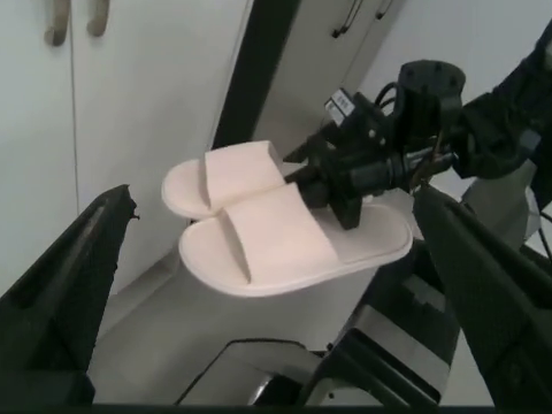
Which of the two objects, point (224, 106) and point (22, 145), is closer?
point (22, 145)

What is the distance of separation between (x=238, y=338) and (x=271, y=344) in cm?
7.6

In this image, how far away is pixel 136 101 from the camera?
0.34m

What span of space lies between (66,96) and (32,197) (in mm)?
87

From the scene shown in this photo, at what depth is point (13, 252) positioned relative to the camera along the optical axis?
0.29 metres

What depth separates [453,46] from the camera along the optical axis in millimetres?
1135

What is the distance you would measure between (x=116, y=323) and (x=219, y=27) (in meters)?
0.59

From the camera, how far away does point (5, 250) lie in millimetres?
284

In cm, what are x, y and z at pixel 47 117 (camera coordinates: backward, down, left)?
(-25.7, -6.5, 16.6)

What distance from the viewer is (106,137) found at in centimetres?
32.5

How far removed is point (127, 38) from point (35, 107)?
0.09m

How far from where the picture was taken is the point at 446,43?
1138 millimetres

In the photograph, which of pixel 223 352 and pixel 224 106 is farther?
pixel 223 352

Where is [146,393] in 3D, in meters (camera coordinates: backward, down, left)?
(-0.658, 0.344, 0.238)

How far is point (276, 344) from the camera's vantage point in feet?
2.71

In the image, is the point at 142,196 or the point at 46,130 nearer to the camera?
the point at 46,130

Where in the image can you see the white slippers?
(280, 230)

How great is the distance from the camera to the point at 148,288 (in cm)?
77.3
